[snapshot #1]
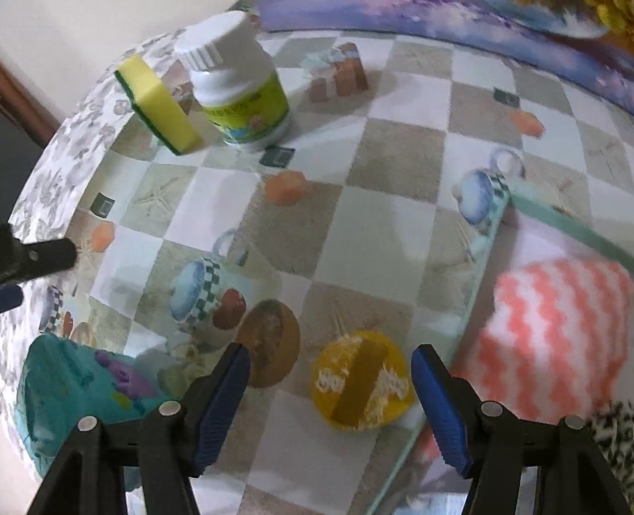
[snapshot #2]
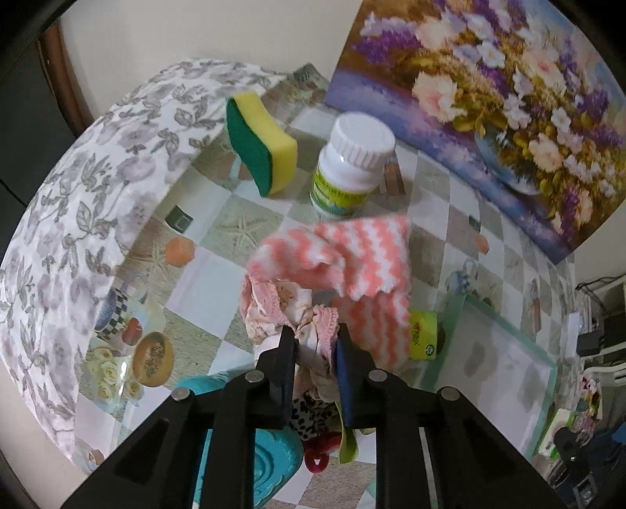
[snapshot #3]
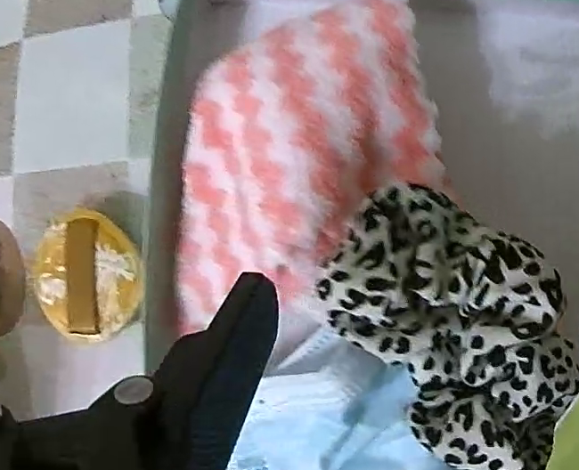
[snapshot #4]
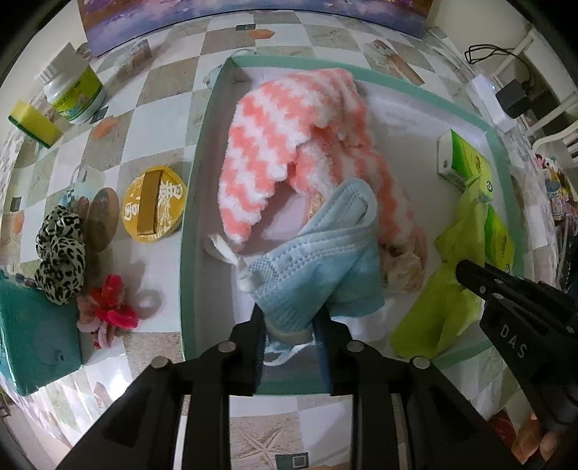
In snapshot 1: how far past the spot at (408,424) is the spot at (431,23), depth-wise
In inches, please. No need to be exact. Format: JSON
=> {"result_in": 4}
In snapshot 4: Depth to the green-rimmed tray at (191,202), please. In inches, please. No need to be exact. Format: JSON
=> {"result_in": 5}
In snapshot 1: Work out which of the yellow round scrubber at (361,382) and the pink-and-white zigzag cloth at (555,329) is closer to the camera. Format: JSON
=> {"result": "pink-and-white zigzag cloth"}
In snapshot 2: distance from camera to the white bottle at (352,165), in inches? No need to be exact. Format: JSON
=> {"result_in": 7}
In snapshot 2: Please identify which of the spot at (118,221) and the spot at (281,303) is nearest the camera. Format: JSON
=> {"result": "spot at (281,303)"}
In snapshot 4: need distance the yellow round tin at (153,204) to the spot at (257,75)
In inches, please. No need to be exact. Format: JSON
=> {"result_in": 5}
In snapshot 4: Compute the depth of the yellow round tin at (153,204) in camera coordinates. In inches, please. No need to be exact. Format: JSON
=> {"result_in": 5}
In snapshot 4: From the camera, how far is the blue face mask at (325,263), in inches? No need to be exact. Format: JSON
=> {"result_in": 4}
